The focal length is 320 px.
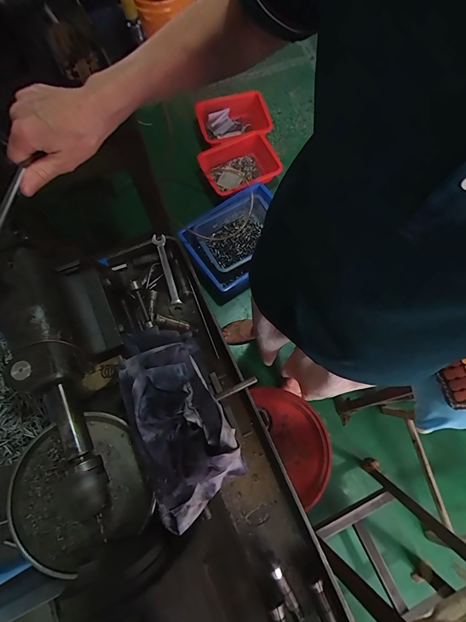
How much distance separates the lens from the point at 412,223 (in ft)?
0.681

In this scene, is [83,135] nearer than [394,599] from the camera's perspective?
Yes

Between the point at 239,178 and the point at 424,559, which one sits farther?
the point at 239,178

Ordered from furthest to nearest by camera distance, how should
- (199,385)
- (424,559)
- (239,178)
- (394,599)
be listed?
(239,178) → (424,559) → (394,599) → (199,385)

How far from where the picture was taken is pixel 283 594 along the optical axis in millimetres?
448

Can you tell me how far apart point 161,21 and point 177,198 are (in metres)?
0.704

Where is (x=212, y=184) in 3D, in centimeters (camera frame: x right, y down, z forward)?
(-8.5, -53.6, 136.2)

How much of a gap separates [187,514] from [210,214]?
1.131 metres

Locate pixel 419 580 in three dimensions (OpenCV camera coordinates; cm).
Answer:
(59.5, 85.9, 102.6)

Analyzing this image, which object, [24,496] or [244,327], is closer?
[24,496]

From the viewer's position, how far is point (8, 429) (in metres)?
0.473

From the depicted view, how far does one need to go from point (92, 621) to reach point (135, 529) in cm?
10.2

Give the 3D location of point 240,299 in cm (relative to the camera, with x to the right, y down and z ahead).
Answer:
(3.1, -4.8, 130.2)

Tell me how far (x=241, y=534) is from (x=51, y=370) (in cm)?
37.8

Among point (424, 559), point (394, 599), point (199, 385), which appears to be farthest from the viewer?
point (424, 559)

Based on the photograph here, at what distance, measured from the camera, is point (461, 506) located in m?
1.097

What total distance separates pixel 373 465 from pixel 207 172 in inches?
50.71

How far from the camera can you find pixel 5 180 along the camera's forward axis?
28.87 inches

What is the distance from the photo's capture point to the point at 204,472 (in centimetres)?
28.7

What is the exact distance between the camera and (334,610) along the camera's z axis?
443 mm

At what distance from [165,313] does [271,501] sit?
1.156 ft

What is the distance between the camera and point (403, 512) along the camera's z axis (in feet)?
3.599

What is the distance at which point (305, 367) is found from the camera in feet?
2.163
